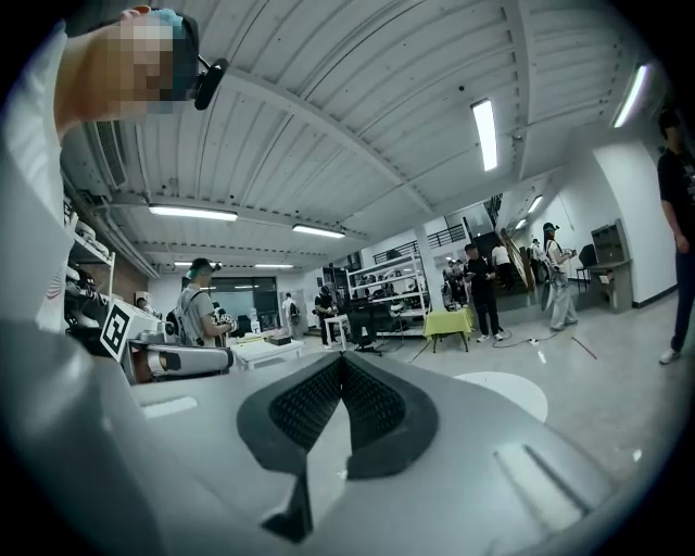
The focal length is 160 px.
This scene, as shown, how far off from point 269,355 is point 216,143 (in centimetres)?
235.2

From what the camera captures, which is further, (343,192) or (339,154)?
(343,192)

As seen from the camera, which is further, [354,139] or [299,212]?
[299,212]

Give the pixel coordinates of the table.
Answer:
[502,393]

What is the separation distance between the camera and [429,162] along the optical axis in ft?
6.97

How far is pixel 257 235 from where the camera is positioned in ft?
11.96

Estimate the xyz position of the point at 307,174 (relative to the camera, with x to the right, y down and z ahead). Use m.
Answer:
(-0.539, -1.458, 2.140)

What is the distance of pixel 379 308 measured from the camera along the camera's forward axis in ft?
10.44

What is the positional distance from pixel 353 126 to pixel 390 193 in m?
1.61

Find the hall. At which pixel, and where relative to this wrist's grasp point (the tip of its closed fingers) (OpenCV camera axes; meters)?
(481, 287), offset (2.326, 0.158, 2.218)

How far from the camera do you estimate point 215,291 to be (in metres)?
4.90

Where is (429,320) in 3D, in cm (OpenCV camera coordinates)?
(141.6, 77.4, 253.3)

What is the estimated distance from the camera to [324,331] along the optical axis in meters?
4.26

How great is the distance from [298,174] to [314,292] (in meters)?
4.40

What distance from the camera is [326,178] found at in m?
2.30

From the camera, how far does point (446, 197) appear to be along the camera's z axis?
3.16 m

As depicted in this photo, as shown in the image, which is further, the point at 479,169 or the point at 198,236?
the point at 198,236

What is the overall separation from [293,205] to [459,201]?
11.756ft

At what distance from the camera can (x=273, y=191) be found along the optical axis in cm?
234.3
